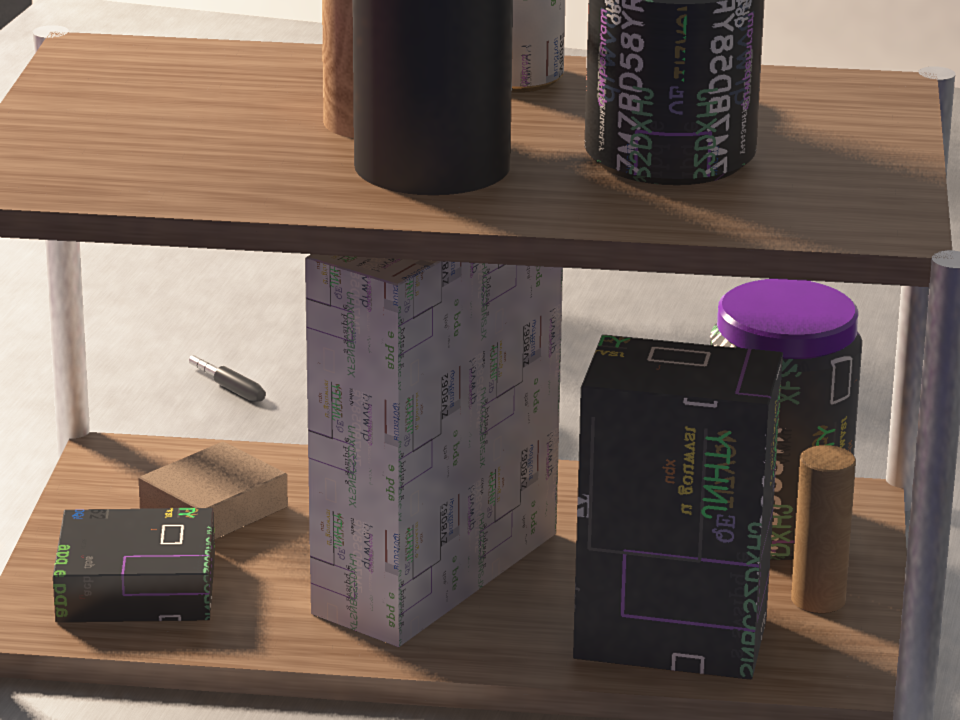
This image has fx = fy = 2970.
depth of the box near <218, 487>
[cm] Round it. 169 centimeters
Distance of the cylinder near <823, 528> from the lens in cm? Round it. 159 centimeters
If I'm looking through this camera, how far away is the point at <83, 337> in cm? Round it. 177 centimeters
Does the point at <326, 76> or the plug near <231, 380> sit farther from the camera? the plug near <231, 380>
Estimate the camera's range to the point at <580, 47>. [cm] Round it. 246 centimeters
Could you estimate how far the point at <314, 83> is from the camera in cm? Round it. 162 centimeters
Compute the norm of the vector from the box near <218, 487> to the cylinder near <823, 528>. [cm] Round it. 35 centimeters
How far does the point at <819, 198> lie from the point of view of this shot in cm? Round it. 148 centimeters
